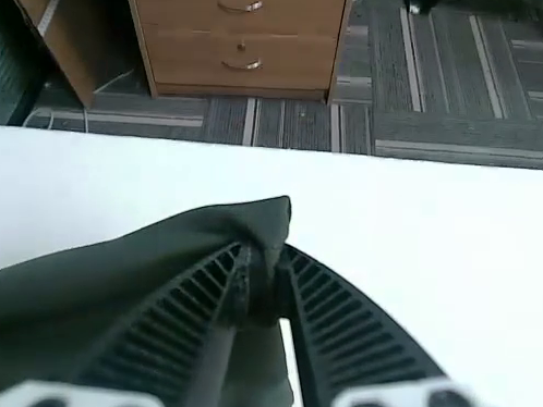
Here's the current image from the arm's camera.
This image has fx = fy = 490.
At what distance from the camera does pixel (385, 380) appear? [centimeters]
8.4 centimeters
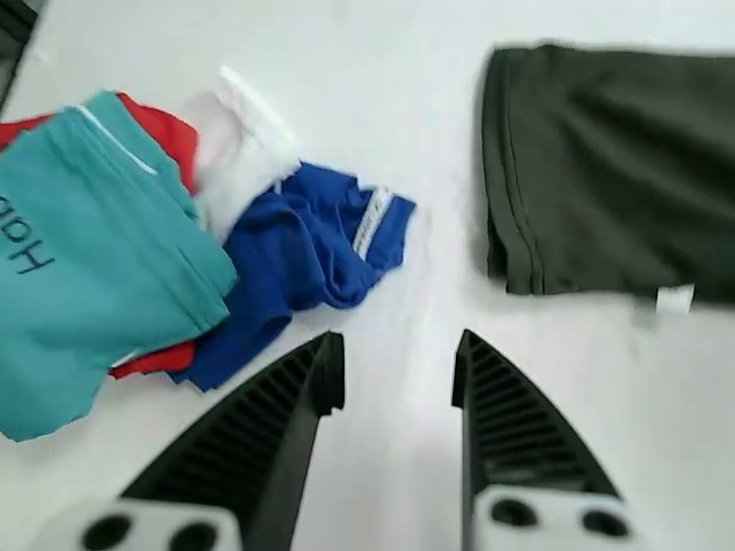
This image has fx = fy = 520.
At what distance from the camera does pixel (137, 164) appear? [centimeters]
31.0 centimeters
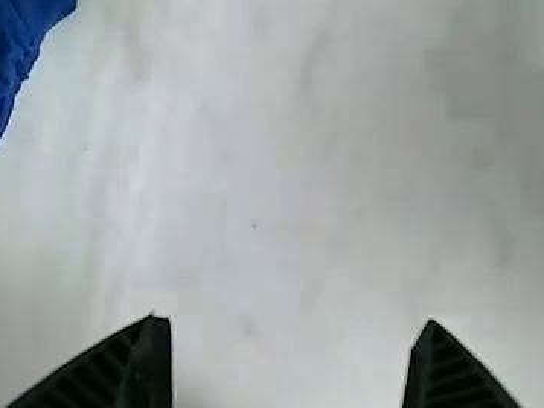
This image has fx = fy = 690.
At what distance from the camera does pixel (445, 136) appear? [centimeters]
20.1 centimeters
